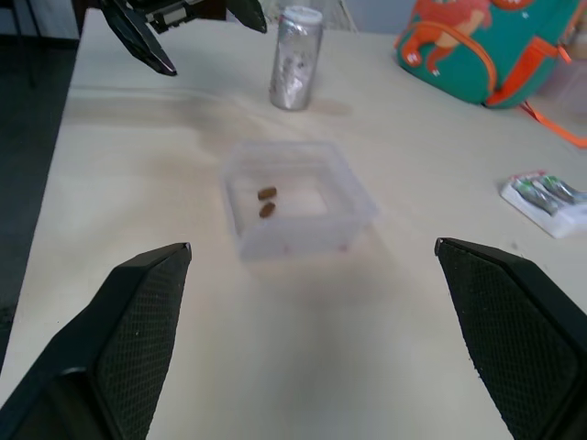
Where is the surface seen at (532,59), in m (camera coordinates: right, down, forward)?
(0.356, -0.232, 0.516)

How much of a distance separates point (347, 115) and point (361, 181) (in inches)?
5.78

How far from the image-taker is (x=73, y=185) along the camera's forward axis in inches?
11.55

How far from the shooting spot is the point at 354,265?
0.917 ft

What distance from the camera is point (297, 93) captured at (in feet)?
1.48

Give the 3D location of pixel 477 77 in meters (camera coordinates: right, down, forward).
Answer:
(0.298, -0.222, 0.557)

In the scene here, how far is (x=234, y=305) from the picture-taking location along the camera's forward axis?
0.764 ft

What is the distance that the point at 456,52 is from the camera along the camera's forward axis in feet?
1.87

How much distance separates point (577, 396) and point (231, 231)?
24.1cm

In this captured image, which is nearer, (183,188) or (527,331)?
(527,331)

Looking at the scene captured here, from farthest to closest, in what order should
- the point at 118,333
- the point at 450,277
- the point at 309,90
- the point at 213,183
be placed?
the point at 309,90, the point at 213,183, the point at 450,277, the point at 118,333

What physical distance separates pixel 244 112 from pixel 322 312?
0.929 feet

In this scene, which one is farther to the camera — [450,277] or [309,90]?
[309,90]

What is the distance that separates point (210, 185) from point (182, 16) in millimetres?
148

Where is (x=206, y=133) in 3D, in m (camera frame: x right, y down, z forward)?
(-0.085, -0.092, 0.385)

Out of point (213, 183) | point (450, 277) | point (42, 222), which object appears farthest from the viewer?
point (213, 183)

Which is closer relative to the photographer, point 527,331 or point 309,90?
point 527,331

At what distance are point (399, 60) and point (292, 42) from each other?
32.2 cm

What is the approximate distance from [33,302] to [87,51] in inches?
15.73

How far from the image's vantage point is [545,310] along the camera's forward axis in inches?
2.50

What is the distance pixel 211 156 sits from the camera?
35.3 centimetres

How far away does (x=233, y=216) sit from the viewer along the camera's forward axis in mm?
283

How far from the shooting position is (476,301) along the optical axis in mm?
83
